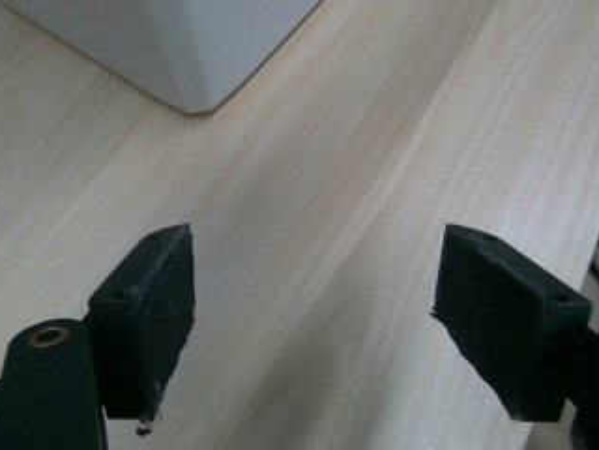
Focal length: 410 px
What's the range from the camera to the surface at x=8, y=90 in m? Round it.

0.18

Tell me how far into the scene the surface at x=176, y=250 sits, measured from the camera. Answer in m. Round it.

0.09

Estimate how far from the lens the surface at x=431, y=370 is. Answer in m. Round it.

0.15

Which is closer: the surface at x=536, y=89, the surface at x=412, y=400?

surface at x=412, y=400

